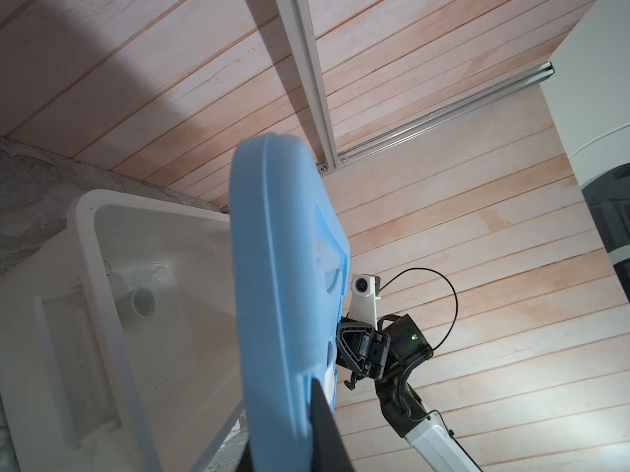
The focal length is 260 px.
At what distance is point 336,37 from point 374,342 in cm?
42.6

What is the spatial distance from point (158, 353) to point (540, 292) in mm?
919

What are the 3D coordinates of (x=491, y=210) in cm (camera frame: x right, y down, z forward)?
(48.1, -6.4, 77.5)

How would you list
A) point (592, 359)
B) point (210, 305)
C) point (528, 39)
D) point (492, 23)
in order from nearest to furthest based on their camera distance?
point (210, 305), point (492, 23), point (528, 39), point (592, 359)

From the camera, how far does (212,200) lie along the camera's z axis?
0.747 metres

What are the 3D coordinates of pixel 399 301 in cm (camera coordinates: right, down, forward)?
(24.3, 18.2, 79.5)

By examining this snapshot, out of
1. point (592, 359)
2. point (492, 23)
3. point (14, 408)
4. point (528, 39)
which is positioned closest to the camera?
point (14, 408)

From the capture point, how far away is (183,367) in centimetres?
43.9

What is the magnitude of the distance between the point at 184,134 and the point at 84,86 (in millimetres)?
160

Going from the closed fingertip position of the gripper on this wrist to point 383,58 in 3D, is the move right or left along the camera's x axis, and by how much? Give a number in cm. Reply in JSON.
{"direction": "right", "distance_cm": 12.8}

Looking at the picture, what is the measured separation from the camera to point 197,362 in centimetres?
46.7

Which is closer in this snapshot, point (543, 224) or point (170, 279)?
point (170, 279)

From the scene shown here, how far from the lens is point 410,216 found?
79.9 centimetres

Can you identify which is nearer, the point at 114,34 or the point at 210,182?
the point at 114,34

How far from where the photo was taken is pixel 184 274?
475 millimetres

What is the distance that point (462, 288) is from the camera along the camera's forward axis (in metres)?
0.778

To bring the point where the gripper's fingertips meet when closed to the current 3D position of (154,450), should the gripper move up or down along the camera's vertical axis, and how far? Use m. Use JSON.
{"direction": "down", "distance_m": 0.090}

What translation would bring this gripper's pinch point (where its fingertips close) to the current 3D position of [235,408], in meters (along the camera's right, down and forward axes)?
(-0.078, 0.121, 0.184)

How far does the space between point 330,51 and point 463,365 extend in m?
0.800

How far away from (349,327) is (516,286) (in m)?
0.622

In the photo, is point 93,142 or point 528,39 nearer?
point 93,142

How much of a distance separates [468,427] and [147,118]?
1016 mm

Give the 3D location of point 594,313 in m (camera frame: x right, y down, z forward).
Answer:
(0.710, 0.186, 0.737)

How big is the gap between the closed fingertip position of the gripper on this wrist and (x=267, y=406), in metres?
0.033

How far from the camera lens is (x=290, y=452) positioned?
0.194 ft

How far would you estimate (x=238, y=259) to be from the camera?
0.070 meters

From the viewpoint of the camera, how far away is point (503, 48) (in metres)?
0.614
